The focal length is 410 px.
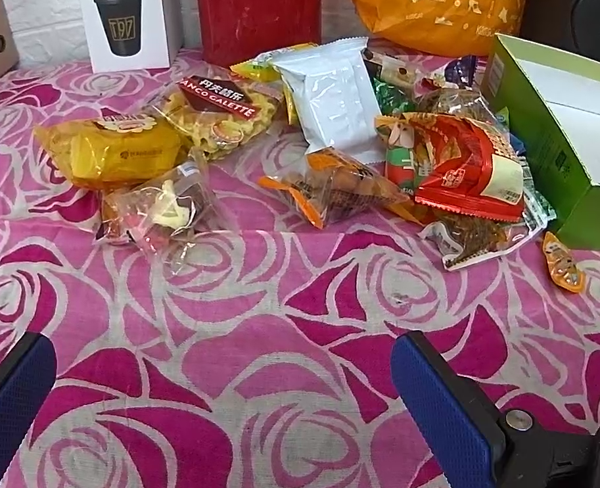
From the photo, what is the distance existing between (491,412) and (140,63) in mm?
445

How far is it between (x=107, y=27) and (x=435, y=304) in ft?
1.332

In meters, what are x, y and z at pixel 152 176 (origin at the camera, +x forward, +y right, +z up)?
(0.251, -0.096, 0.044)

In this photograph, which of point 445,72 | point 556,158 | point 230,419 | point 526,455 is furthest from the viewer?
point 445,72

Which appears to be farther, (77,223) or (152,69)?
(152,69)

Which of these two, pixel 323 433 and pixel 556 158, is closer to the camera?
pixel 323 433

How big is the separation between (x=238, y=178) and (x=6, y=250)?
0.174 metres

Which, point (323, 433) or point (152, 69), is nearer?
point (323, 433)

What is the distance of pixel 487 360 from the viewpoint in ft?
0.667

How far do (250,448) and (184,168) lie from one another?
15.7 cm

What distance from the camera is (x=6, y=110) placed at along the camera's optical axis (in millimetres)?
324

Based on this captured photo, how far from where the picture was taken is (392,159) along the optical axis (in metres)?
0.274

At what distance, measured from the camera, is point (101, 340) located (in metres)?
0.194

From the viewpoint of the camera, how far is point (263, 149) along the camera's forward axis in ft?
0.982

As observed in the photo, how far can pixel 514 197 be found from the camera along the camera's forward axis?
0.771 feet

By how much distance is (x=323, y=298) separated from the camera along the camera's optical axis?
0.222m

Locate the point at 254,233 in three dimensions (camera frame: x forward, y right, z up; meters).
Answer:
(0.247, -0.028, 0.006)

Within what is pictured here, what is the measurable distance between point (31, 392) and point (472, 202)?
0.240m

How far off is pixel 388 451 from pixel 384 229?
0.451 ft

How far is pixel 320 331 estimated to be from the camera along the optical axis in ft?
0.686

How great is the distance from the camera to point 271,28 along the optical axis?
0.365 m

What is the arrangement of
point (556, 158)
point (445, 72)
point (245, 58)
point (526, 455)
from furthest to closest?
point (245, 58)
point (445, 72)
point (556, 158)
point (526, 455)

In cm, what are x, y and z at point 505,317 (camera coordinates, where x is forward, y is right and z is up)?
(22.2, 12.7, -4.5)
